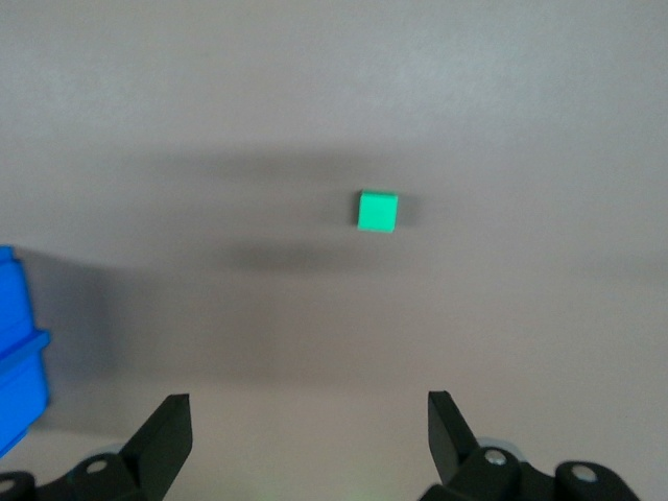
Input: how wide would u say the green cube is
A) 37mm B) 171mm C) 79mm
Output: A)
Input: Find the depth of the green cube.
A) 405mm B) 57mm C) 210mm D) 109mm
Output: A)
